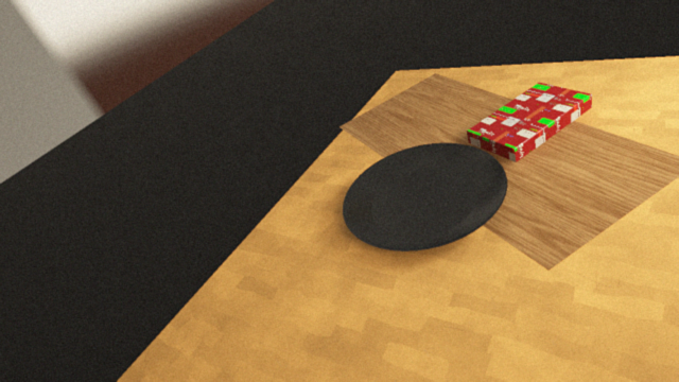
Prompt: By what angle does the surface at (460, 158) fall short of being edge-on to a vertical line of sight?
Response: 68 deg.

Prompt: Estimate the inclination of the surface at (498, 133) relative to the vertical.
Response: 90 deg.

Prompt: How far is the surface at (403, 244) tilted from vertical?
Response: 66 deg.

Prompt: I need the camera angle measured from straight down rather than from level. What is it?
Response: 55 deg.

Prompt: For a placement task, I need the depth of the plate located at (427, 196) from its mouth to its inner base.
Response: 1.9 centimeters.

